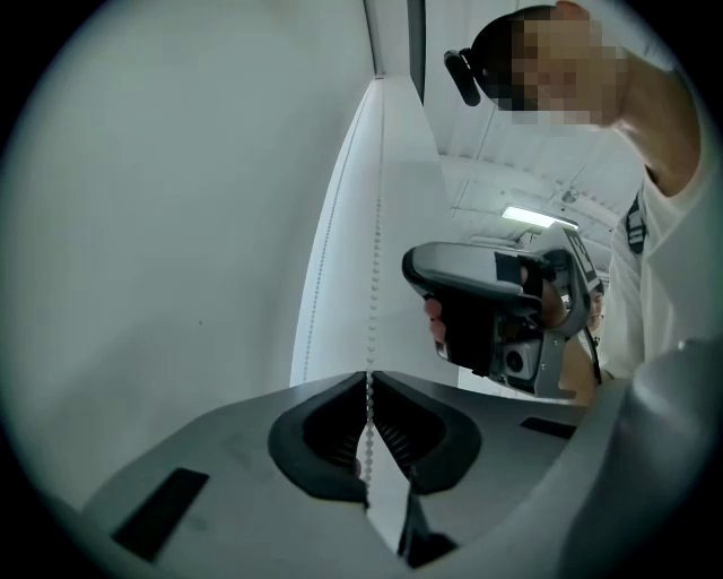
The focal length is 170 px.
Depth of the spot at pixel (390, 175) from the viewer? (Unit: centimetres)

roughly 27.7 centimeters

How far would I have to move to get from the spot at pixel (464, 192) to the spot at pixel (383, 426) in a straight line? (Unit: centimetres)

roughly 219.1 centimeters

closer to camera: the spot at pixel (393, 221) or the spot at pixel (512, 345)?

the spot at pixel (512, 345)

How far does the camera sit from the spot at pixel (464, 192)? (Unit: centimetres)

roughly 157.5 centimeters

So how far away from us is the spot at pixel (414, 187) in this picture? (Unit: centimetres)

roughly 26.1 centimeters

